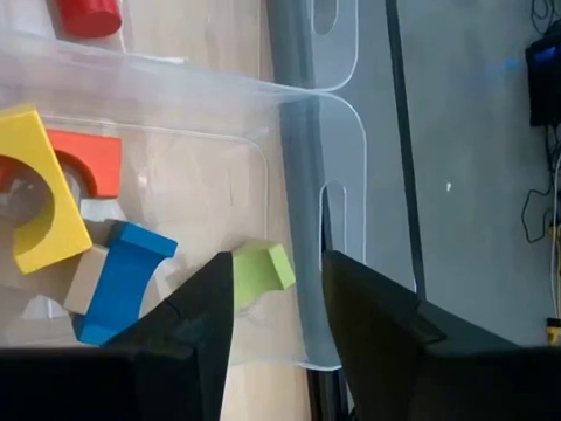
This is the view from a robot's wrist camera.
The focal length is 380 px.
Scanning the photo from top to bottom, do you reach the orange arch located at column 88, row 158 before the blue arch located at column 117, row 281?
a) yes
b) no
a
Ranking the objects by how close they appear to the image's bottom edge, closest first, does the blue arch located at column 117, row 281 rank above the yellow arch located at column 61, row 202?
a) yes
b) no
a
If you covered the half of the photo that doesn't show the orange arch located at column 88, row 158, which half would stay visible, right or left?
a) left
b) right
a
Suppose the blue arch located at column 117, row 281 moved straight down the image without any sideways drift. Would it end up in the right half of the frame?
a) yes
b) no
b
In the camera image, with column numbers increasing leftward, does the blue arch located at column 117, row 281 have a smaller or larger column number than the gripper?
a) larger
b) smaller
a
Which border of the frame, right or left, lies furthest from the yellow arch located at column 61, row 202?
a) right
b) left
a
